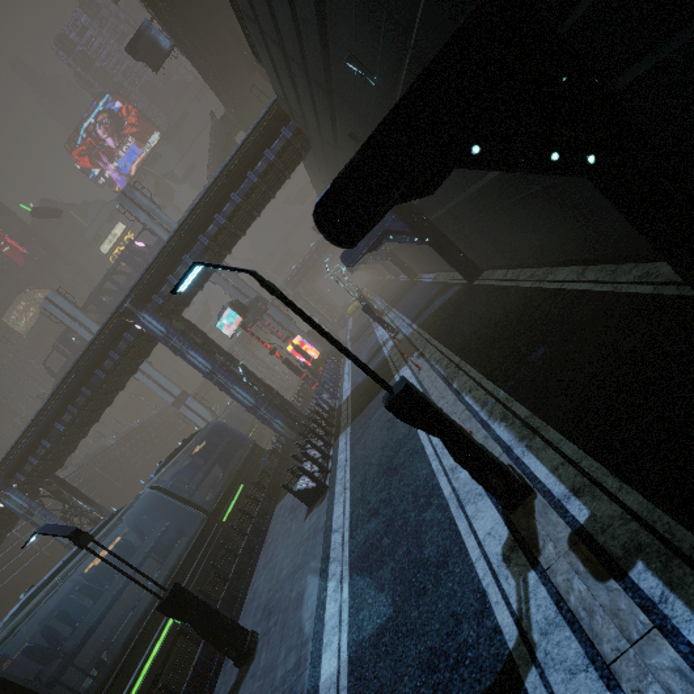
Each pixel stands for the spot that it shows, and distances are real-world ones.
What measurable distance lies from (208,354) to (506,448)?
21478 millimetres

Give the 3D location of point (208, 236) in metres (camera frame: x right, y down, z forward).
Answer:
(-7.02, -5.59, 22.00)

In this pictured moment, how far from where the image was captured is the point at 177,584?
32.2ft

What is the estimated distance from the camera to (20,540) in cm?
3611

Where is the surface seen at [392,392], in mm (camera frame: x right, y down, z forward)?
(641, 644, 5789)

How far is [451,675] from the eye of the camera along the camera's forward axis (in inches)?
191

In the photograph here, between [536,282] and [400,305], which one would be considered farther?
[400,305]

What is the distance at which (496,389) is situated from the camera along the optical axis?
29.9 feet

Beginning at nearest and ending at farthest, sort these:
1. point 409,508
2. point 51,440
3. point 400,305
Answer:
point 409,508 → point 51,440 → point 400,305

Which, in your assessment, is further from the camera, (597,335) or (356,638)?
(597,335)

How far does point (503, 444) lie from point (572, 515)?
2.37 m

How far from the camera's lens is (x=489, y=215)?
12439 mm

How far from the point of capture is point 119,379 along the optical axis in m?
24.0

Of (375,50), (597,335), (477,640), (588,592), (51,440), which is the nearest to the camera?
(588,592)

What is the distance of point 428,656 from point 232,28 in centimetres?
4048

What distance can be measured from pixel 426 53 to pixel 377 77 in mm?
3285

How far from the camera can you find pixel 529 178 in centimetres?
847

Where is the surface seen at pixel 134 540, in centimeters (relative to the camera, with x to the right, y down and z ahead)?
(-1249, 1145, 2460)

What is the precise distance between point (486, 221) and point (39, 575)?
43.7 meters

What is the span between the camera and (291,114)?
20686 millimetres

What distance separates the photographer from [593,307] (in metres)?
8.21

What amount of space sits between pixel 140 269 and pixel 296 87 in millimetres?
36518

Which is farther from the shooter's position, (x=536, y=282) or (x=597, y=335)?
(x=536, y=282)
